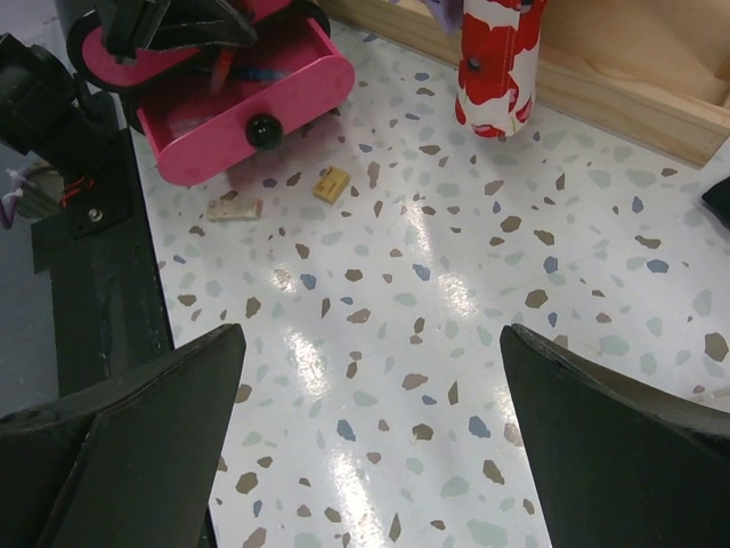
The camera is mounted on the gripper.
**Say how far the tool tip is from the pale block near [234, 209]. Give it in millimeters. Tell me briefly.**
The distance separating the pale block near [234, 209] from the fingertips is 333 mm.

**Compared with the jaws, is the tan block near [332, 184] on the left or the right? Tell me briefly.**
In this image, the tan block near [332, 184] sits on the gripper's left.

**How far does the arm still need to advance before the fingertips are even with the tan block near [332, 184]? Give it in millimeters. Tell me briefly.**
The approach-axis offset between the TCP and the tan block near [332, 184] is 263 mm.

